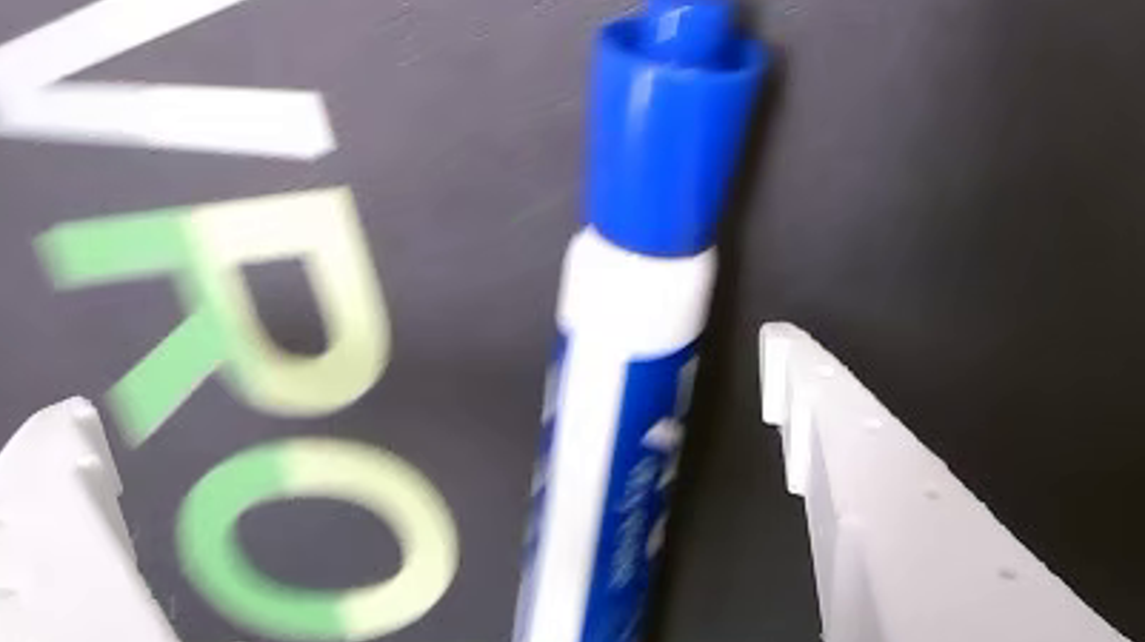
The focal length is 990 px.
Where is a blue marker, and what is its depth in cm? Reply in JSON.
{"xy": [623, 466], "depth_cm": 11.8}
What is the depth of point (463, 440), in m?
0.138
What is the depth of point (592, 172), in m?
0.109
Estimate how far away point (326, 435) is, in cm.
13.7
